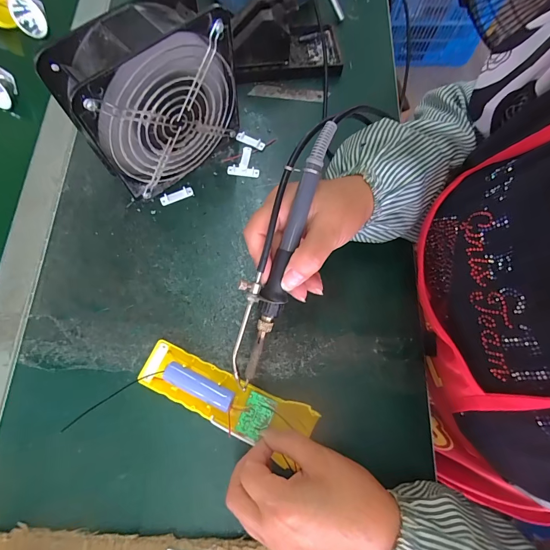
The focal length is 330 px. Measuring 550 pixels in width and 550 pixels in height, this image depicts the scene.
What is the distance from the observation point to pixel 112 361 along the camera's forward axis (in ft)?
1.030

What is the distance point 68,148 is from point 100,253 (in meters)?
0.146

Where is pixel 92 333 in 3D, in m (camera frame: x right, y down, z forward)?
(-0.180, 0.058, 0.320)

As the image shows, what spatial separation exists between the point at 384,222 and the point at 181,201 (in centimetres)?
22.1

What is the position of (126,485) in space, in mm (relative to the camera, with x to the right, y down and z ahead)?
(-129, 183, 285)

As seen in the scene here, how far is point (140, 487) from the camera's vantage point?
0.285m

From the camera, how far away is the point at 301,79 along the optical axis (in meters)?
0.426

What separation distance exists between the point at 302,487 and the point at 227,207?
275 millimetres

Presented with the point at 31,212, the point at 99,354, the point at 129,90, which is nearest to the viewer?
the point at 129,90

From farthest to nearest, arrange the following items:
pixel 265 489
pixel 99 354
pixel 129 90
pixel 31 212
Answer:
pixel 31 212, pixel 99 354, pixel 129 90, pixel 265 489

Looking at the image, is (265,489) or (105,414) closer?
(265,489)

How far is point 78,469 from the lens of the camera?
28.3 cm

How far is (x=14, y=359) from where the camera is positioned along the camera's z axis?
0.309 metres

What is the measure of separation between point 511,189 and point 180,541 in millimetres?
369

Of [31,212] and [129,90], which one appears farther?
[31,212]

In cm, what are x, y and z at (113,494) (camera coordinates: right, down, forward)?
(-13.9, 18.8, 28.1)

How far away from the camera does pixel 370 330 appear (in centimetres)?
33.4

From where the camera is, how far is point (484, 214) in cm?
24.2

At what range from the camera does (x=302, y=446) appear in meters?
0.245

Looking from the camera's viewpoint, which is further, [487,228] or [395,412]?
[395,412]

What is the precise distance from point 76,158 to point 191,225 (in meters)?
0.165

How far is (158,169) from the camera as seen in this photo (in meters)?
0.333

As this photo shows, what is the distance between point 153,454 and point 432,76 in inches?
68.85
